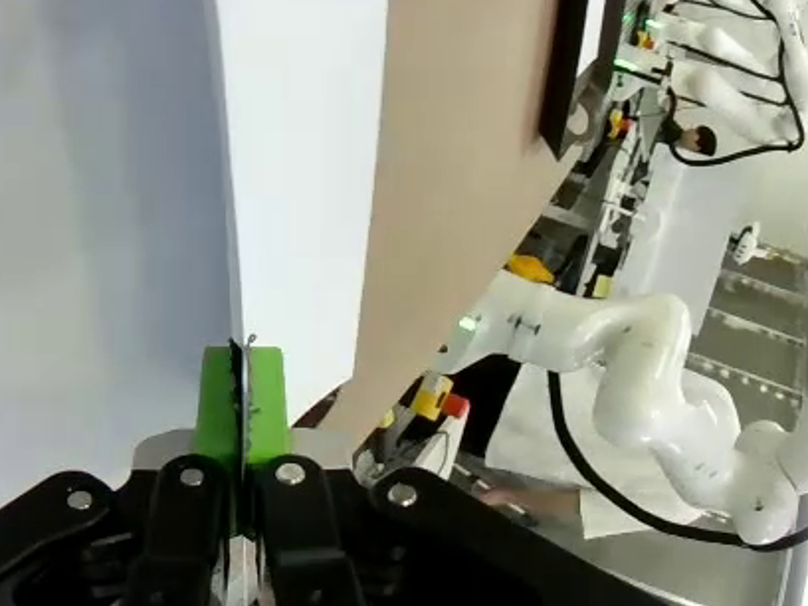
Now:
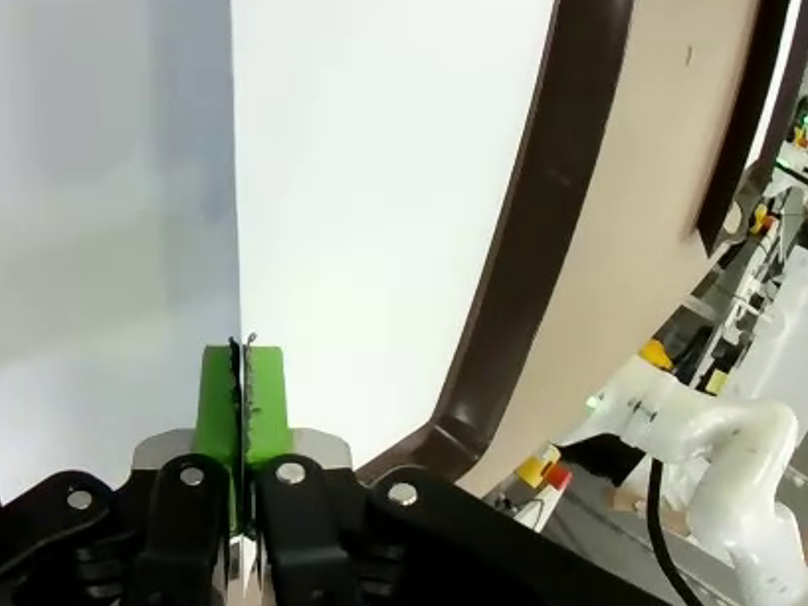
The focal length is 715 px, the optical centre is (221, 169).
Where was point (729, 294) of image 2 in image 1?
[598, 200]
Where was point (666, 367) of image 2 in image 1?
[547, 280]
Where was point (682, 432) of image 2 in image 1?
[571, 340]
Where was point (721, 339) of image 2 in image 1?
[599, 245]
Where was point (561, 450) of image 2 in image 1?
[452, 379]
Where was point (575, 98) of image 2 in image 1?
hidden
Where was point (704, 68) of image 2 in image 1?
out of view
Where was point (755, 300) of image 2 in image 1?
[626, 201]
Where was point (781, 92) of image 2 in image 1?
out of view
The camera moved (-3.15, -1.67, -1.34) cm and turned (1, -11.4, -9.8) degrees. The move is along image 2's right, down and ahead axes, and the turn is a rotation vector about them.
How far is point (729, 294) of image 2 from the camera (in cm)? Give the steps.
Match in image 1: (598, 200)
Lens distortion: too large to triangulate
Estimated depth ≈ 204.6 cm
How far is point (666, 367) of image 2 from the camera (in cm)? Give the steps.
Match in image 1: (547, 280)
Lens distortion: too large to triangulate
Estimated depth ≈ 220.6 cm
